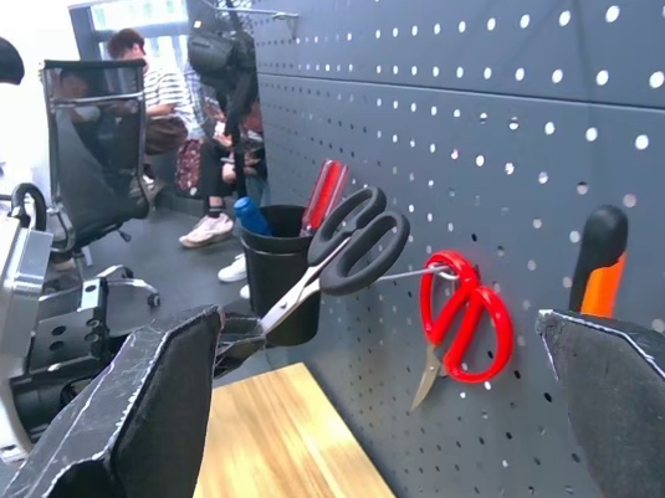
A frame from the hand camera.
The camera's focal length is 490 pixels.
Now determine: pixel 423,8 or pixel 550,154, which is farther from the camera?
pixel 423,8
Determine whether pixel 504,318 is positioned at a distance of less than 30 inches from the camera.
Yes
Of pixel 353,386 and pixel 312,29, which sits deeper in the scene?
pixel 353,386
